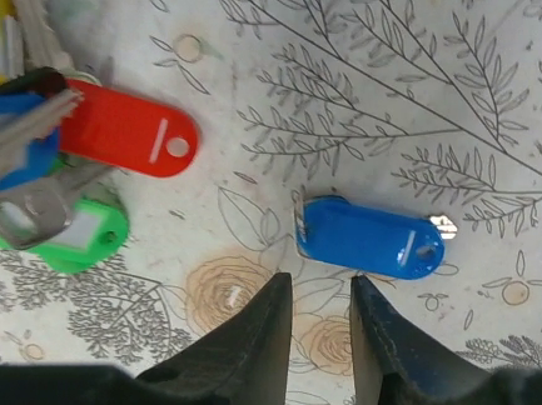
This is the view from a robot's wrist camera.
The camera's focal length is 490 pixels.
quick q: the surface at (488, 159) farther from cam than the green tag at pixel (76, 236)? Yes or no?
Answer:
No
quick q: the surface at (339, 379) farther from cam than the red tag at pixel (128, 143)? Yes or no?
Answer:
Yes
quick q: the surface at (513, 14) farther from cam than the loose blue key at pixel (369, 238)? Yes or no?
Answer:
No
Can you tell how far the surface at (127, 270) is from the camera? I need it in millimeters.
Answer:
183 mm
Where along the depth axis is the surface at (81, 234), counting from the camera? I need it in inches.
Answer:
6.6 in
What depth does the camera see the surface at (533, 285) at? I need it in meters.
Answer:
0.155 m
